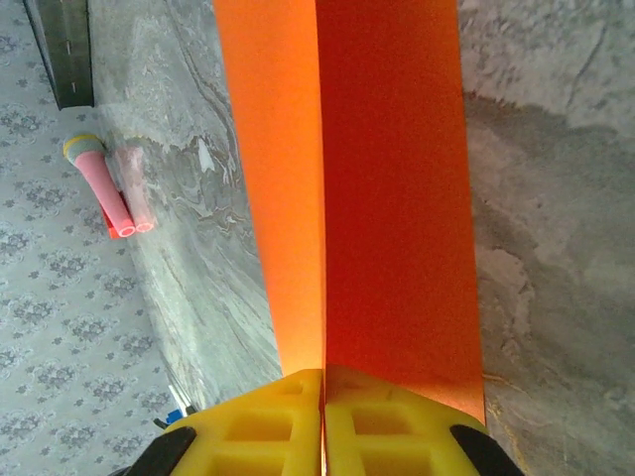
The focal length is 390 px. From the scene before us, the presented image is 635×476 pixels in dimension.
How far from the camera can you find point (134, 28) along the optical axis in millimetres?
252

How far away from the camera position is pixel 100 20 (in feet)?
1.10

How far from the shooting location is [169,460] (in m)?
0.06

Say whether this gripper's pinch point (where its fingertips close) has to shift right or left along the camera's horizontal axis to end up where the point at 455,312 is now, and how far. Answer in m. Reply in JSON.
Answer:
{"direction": "right", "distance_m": 0.029}

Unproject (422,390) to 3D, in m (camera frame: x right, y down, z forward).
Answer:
(0.024, 0.036, 0.091)

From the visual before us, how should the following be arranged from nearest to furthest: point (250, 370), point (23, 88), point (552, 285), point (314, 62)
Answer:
point (552, 285), point (314, 62), point (250, 370), point (23, 88)

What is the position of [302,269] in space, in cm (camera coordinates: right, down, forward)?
(-0.6, 1.1, 14.2)

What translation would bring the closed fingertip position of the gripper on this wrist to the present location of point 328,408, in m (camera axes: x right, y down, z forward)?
(0.001, -0.005, -0.023)

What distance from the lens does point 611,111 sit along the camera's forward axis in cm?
5.3

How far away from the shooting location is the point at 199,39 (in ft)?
0.55

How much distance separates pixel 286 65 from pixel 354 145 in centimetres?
4.7

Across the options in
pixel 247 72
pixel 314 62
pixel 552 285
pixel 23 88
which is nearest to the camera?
pixel 552 285

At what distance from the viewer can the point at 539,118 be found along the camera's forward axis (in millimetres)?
61

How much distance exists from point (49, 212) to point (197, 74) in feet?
1.85

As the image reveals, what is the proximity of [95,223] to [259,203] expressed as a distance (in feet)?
1.95

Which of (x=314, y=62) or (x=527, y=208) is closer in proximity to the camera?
(x=527, y=208)

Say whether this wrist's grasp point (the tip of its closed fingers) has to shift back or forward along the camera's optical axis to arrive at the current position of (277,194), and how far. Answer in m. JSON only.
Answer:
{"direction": "forward", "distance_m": 0.050}

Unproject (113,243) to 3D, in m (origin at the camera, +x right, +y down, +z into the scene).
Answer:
(-0.350, 0.009, 0.656)

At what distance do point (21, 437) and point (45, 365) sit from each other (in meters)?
0.11

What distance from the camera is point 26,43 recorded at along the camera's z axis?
1.902 feet

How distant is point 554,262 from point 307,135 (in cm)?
7.5

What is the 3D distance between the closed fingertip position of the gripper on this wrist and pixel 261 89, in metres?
0.10

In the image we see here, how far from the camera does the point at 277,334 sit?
184 mm

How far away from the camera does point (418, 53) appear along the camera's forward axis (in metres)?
0.07

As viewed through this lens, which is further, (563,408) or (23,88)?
(23,88)

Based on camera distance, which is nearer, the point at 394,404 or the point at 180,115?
the point at 394,404

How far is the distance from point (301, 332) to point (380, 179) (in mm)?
92
